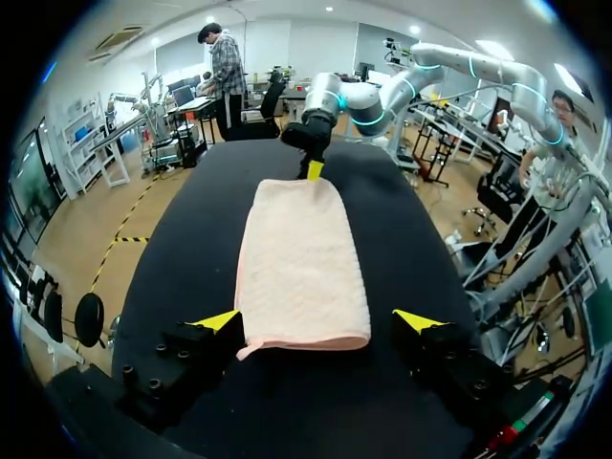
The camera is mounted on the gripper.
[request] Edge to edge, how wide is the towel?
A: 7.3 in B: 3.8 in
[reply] A: 7.3 in
